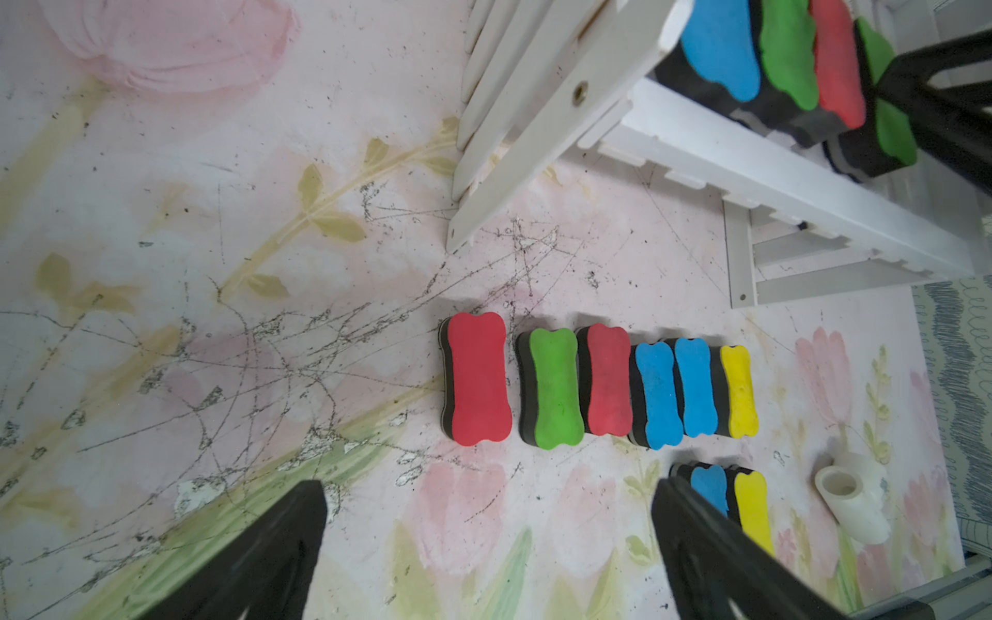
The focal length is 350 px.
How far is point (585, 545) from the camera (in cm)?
23.7
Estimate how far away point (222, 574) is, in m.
0.06
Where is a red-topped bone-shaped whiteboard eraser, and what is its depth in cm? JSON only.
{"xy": [477, 416], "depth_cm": 20.1}
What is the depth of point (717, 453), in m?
0.30
